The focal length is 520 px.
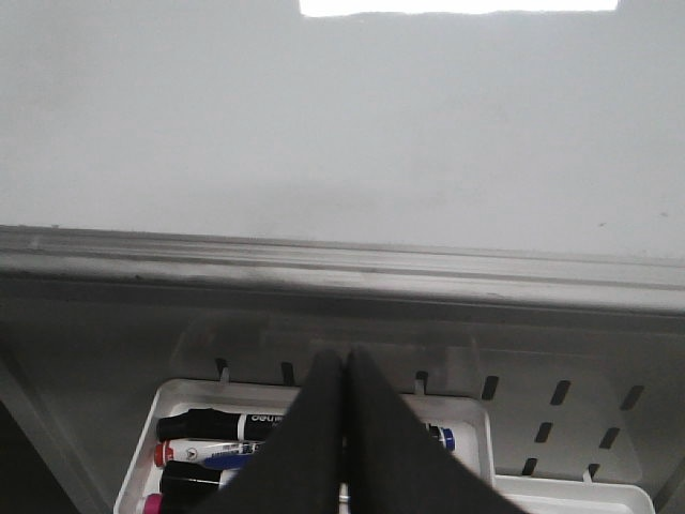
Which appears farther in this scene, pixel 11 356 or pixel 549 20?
pixel 11 356

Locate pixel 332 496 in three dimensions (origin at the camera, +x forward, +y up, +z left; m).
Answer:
(0.064, -0.030, 0.002)

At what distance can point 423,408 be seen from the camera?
315mm

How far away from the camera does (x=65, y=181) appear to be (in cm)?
21.2

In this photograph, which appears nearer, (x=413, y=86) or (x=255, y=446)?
(x=413, y=86)

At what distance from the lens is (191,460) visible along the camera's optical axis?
0.973 feet

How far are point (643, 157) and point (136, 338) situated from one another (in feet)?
0.93

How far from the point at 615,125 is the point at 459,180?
59 mm

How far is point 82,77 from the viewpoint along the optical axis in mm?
213

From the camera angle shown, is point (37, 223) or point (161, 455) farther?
point (161, 455)

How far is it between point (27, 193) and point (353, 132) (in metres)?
0.14

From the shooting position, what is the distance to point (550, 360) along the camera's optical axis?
0.29 metres

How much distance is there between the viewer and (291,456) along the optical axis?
0.07 meters

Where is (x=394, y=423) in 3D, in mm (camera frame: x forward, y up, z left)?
(82, -28, -7)

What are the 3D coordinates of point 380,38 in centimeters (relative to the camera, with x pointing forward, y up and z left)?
(20.2, 7.9, -1.3)

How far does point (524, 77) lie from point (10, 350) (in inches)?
13.00

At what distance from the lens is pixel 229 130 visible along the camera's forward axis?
0.676 ft

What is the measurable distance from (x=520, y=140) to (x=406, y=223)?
5.2 centimetres

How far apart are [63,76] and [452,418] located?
26.6 centimetres

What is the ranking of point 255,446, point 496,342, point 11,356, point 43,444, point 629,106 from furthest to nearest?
point 43,444
point 11,356
point 255,446
point 496,342
point 629,106

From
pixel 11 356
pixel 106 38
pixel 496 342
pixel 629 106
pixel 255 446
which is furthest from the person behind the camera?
pixel 11 356

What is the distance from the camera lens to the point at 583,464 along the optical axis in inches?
13.93

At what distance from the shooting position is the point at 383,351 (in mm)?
306
